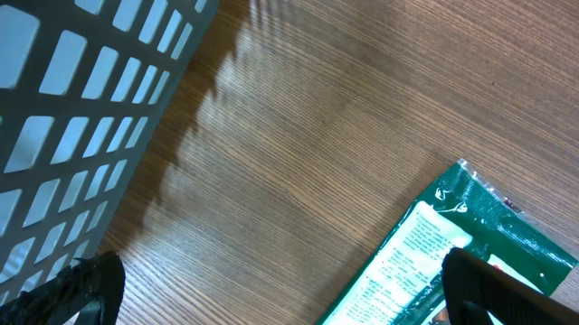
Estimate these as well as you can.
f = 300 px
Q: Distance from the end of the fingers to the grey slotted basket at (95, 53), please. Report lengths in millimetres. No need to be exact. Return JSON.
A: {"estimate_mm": 134}
